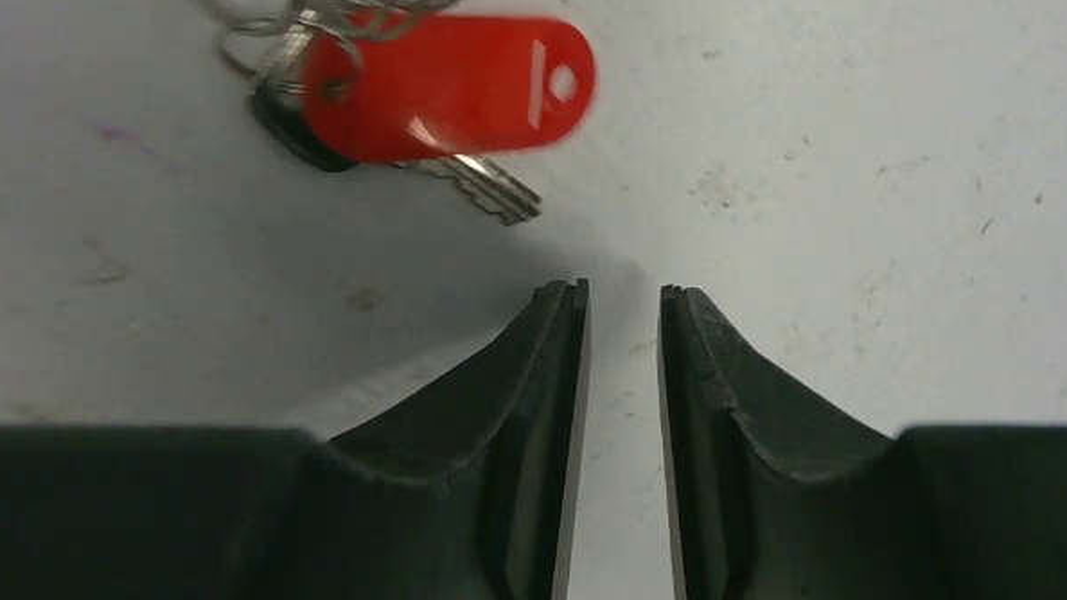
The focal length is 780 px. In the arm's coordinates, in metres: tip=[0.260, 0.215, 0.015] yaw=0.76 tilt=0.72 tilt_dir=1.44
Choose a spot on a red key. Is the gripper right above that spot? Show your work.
Red key: pixel (476, 85)
Where the gripper would land: (595, 270)
Gap right in the picture ≈ -0.023 m
Gap up in the picture ≈ 0.044 m
Picture right, in the arm's axes = (cos(yaw), sin(yaw)) = (cos(0.76), sin(0.76)) = (0.725, 0.689)
Picture up, in the arm's axes = (-sin(yaw), cos(yaw)) = (-0.689, 0.725)
Move = gap right × picture right + gap up × picture up = -0.023 × (0.725, 0.689) + 0.044 × (-0.689, 0.725) = (-0.047, 0.016) m
New position = tip + move = (0.260, 0.215) + (-0.047, 0.016) = (0.213, 0.231) m
Length of the move = √((-0.047)² + 0.016²) = 0.050 m
Lined up (within 0.02 m)? 0.050 ≥ 0.02, so no
